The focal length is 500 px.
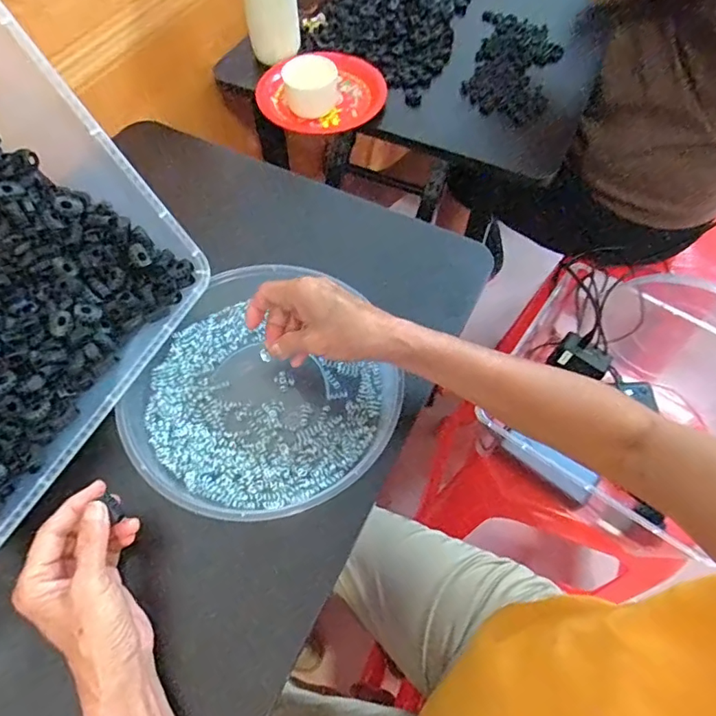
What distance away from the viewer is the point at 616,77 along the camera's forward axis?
73.3cm

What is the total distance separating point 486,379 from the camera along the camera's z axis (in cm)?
38.0

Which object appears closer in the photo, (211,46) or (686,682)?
(686,682)

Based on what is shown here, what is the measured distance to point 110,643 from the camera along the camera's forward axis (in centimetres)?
30.5

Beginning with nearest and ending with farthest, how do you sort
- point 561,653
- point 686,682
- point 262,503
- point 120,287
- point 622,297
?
point 686,682, point 561,653, point 262,503, point 120,287, point 622,297

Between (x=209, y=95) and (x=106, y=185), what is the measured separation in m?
0.410

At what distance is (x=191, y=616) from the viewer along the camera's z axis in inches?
15.42

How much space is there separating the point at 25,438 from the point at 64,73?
399 millimetres

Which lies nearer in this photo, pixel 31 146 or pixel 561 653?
pixel 561 653

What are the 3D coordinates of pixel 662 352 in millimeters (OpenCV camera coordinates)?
(454, -8, 742)

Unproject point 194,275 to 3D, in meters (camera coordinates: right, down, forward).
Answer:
(-0.151, -0.077, 0.460)

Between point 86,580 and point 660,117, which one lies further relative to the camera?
point 660,117

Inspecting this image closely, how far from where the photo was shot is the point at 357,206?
1.930 feet

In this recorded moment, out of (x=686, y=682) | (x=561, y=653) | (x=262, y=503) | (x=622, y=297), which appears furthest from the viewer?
(x=622, y=297)

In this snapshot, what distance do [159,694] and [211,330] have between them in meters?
0.291

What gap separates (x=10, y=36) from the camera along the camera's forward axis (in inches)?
12.69

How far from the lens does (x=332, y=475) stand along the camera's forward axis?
0.407 metres

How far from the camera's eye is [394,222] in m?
0.578

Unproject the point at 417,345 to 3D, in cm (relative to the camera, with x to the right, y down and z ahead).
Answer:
(4.5, -1.0, 37.6)

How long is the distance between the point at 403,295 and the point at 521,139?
281 millimetres

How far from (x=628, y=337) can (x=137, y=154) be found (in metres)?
0.732

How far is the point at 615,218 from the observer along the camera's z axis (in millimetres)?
827

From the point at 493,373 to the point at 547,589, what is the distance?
0.299 meters
